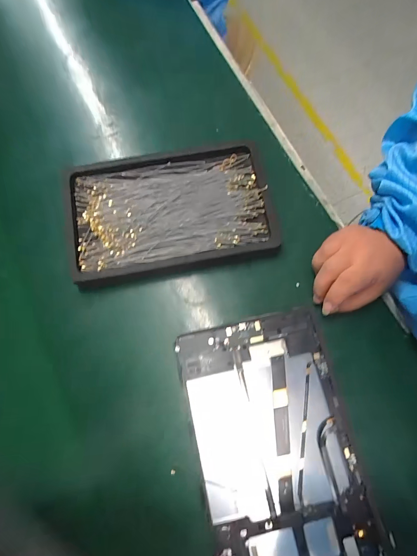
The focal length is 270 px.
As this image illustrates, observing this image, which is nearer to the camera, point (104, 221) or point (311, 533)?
point (311, 533)

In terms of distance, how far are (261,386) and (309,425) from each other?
59 millimetres

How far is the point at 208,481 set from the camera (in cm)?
22.6

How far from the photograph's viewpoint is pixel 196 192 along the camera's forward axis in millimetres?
354

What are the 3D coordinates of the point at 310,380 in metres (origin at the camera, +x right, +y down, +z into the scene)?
(0.106, 0.108, 0.255)

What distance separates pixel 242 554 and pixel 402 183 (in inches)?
15.07

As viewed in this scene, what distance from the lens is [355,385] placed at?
0.271m

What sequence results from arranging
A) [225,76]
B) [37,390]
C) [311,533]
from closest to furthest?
[311,533] → [37,390] → [225,76]

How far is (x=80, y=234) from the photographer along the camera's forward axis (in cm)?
35.7

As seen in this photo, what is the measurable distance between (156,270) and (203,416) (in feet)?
0.563

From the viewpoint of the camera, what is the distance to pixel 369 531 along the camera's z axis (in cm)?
19.7

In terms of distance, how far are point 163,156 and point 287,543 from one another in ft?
1.450

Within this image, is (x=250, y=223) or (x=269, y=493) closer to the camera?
(x=269, y=493)

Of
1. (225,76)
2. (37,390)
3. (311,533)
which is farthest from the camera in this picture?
(225,76)

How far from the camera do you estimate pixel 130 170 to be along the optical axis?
0.380 meters

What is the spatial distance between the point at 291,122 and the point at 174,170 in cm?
129.7

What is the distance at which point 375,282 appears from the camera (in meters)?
0.272

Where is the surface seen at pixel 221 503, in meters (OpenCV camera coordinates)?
(0.013, 0.212, 0.219)

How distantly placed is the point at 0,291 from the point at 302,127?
4.888ft

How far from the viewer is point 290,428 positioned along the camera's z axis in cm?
23.9

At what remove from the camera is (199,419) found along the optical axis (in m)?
0.250

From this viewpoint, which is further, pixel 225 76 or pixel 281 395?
pixel 225 76

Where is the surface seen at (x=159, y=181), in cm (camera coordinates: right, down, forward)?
(-5.8, -11.1, 36.9)
